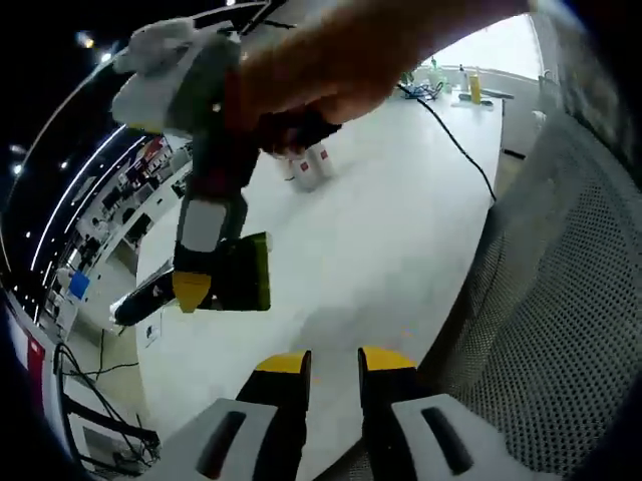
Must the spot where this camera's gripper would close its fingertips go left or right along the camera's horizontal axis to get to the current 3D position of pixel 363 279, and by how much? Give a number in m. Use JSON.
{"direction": "right", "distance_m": 0.038}

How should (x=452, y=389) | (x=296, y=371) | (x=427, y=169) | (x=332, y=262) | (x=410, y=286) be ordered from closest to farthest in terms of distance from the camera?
(x=296, y=371), (x=452, y=389), (x=410, y=286), (x=332, y=262), (x=427, y=169)

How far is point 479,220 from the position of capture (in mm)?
220

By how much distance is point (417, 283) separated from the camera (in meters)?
0.201

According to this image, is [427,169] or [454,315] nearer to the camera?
[454,315]

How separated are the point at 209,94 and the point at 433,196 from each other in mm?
295

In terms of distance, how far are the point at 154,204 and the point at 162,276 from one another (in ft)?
7.534

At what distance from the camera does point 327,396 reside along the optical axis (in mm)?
155

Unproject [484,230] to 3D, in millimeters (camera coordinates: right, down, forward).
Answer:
(194, -29, 217)

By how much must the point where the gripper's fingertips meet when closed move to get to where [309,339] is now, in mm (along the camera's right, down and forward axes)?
(-19, 35, 74)

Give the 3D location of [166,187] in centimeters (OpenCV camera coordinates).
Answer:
(-192.6, -76.6, 182.9)

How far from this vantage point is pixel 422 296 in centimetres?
19.0

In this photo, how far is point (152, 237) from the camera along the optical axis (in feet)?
2.144

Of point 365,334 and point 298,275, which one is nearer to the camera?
point 365,334

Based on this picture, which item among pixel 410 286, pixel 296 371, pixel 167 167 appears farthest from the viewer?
pixel 167 167

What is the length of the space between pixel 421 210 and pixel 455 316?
5.93 inches

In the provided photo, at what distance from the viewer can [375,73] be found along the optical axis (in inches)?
3.15

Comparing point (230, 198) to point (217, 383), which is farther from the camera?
point (217, 383)

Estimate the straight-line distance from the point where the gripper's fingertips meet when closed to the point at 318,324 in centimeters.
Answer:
8.6

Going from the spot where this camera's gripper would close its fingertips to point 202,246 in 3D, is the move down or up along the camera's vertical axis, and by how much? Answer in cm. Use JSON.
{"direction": "up", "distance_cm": 5.4}

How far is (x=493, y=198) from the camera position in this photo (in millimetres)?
235

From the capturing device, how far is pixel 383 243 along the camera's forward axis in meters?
0.250

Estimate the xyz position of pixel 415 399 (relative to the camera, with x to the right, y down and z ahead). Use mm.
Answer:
(32, 54, 60)

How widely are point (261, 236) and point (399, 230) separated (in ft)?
0.573

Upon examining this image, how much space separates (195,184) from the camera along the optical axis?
0.264 feet

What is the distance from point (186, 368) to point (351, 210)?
336 millimetres

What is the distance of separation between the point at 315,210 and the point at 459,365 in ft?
0.962
